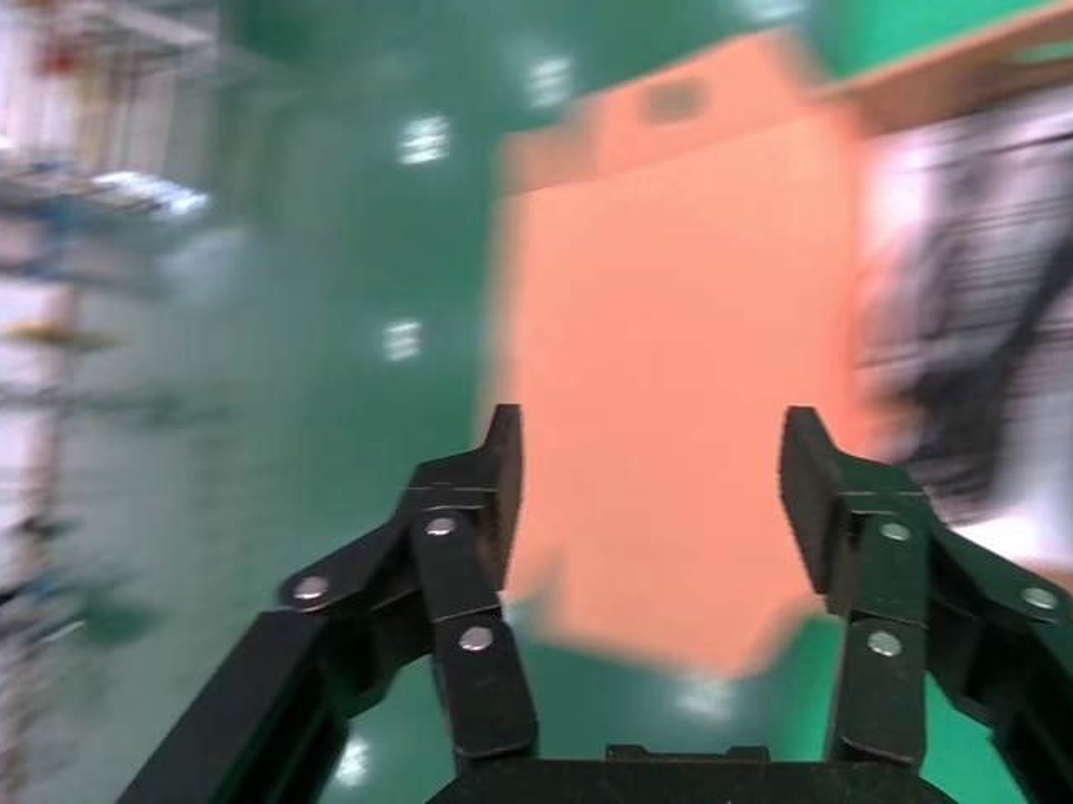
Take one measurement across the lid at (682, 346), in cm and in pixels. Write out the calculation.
Physical span ≈ 37.4 cm
Edges: (670, 68), (697, 670)
Apparent span = sqrt((697 - 670)^2 + (670 - 68)^2) = 603 px
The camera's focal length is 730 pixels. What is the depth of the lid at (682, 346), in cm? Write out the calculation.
Distance from the camera = focal length * physical span / apparent span = 730 * 37.4 / 603 = 45.3 cm
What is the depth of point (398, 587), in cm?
11.1
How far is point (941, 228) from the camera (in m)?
0.35
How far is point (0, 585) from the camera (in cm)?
310.7
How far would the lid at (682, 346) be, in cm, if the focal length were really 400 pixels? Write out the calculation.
Distance from the camera = focal length * physical span / apparent span = 400 * 37.4 / 603 = 24.8 cm
